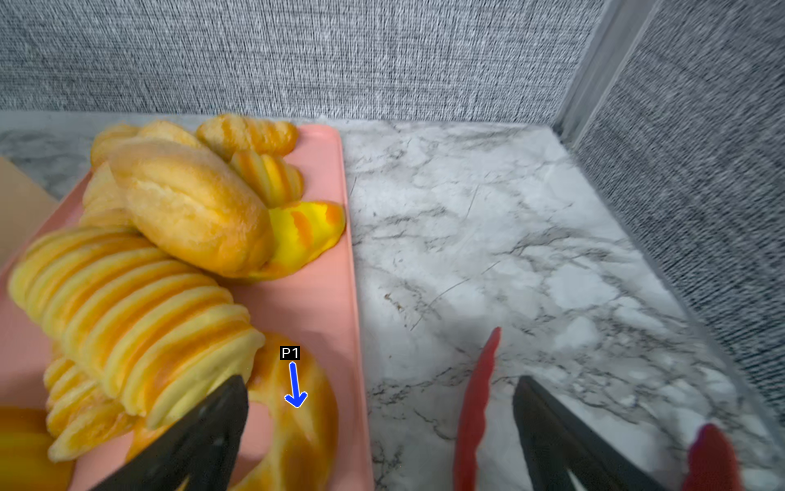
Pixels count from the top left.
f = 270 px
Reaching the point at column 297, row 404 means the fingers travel 2 in left, 2 in down and 1 in forward.
